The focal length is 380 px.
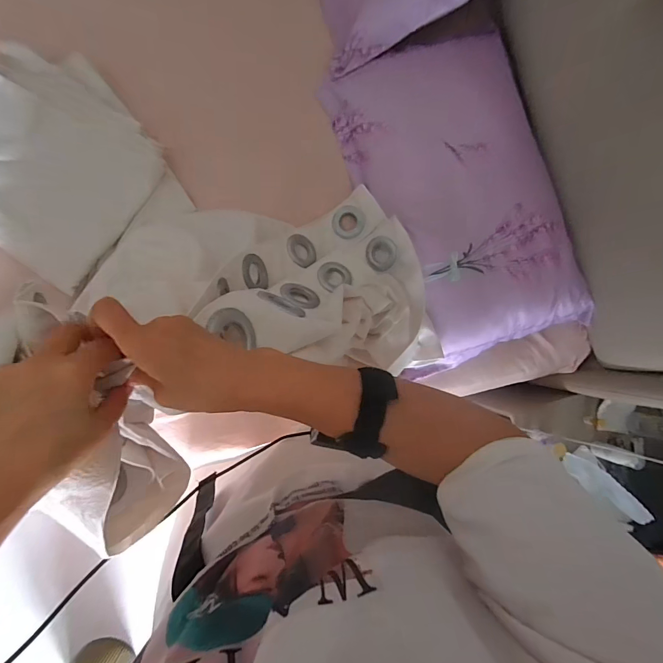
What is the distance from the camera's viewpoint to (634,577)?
194mm

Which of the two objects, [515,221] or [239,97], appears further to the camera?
[239,97]

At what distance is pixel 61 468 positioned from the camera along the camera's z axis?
0.246 meters

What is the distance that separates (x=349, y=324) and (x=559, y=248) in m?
0.474

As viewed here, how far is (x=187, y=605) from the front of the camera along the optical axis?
261 millimetres

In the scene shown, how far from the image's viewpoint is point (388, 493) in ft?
1.243

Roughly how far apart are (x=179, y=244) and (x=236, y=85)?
72.3 cm

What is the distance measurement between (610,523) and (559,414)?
0.789m

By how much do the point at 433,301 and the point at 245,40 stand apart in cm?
93.7

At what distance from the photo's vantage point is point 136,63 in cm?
102.0

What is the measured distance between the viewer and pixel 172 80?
1.073 metres

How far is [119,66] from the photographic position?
1009 mm

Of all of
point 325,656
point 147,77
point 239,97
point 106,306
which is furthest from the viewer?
point 239,97

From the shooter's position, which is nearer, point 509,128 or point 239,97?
point 509,128

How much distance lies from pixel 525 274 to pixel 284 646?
0.770 m

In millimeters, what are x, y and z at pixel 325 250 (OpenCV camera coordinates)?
(-12, -178, 826)

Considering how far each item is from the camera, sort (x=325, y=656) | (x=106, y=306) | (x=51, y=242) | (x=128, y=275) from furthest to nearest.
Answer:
(x=51, y=242)
(x=128, y=275)
(x=106, y=306)
(x=325, y=656)

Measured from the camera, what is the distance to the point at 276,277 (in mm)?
736

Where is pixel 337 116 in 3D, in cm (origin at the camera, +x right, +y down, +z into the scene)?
(1.3, -47.8, 83.8)

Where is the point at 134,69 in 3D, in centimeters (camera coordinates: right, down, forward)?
(-53.8, -71.4, 102.5)

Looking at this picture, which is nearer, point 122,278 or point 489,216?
point 122,278

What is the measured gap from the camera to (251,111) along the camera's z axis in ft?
3.893

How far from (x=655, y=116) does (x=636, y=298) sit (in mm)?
335
